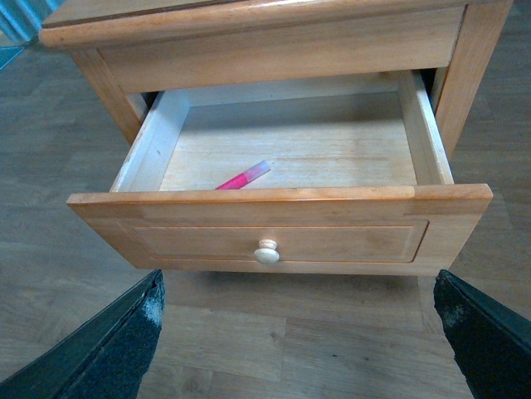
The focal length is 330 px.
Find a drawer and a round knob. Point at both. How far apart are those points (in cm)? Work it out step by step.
Drawer: pixel (358, 195), depth ~ 26.0 cm
Round knob: pixel (266, 255), depth ~ 31.5 cm
Offset in the image plane ~ 9.1 cm
Depth offset = 31.5 - 26.0 = 5.5 cm
Total distance = sqrt(offset in the image plane**2 + depth offset**2) = sqrt(9.1**2 + 5.5**2) = 10.6 cm
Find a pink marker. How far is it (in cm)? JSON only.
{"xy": [238, 182], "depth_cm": 42.1}
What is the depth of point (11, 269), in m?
0.796
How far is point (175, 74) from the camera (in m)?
0.375
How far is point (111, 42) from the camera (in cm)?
34.2
